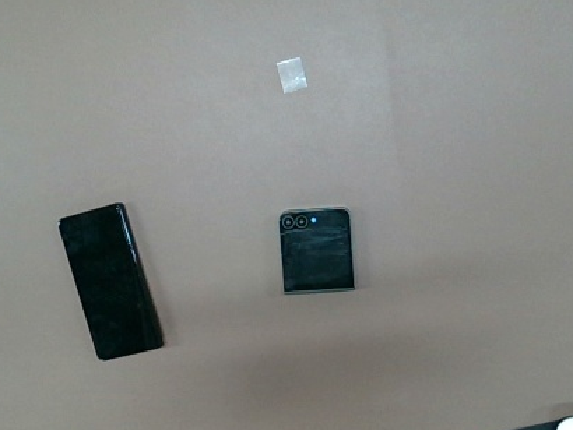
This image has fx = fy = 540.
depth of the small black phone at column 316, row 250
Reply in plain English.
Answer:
That's 545 mm.
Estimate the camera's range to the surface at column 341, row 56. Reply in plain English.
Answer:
It's about 534 mm away.
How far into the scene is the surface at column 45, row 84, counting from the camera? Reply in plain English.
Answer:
553 mm, roughly.
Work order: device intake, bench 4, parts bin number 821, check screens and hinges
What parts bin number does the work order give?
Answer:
The work order gives parts bin number 821.
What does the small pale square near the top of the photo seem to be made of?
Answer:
It looks like a thin piece of shiny plastic or tape.
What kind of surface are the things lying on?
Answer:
A plain, pinkish-brown flat surface
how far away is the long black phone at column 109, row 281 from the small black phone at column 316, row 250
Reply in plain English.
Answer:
Somewhere around 218 mm.
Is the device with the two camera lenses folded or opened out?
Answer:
It appears to be folded shut.
